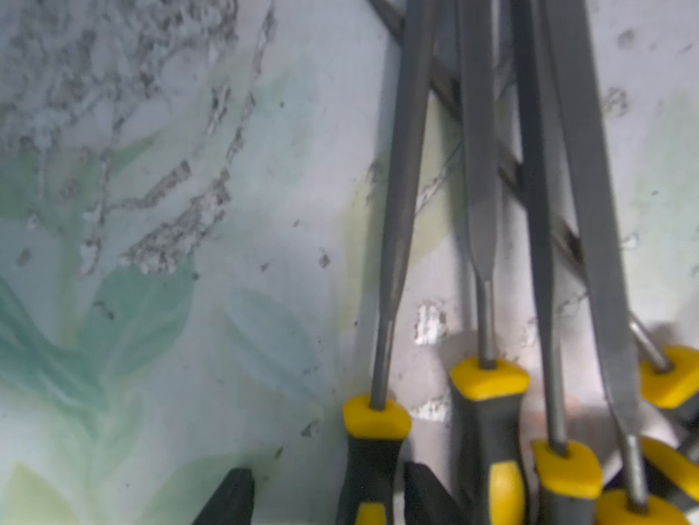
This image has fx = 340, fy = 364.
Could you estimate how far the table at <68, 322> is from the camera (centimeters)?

8 cm

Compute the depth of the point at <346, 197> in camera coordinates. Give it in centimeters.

8 cm

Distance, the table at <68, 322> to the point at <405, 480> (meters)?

0.09 m

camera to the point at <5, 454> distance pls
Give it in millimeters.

83 mm

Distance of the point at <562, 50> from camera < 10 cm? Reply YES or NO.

YES

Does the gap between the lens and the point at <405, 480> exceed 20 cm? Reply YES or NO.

NO

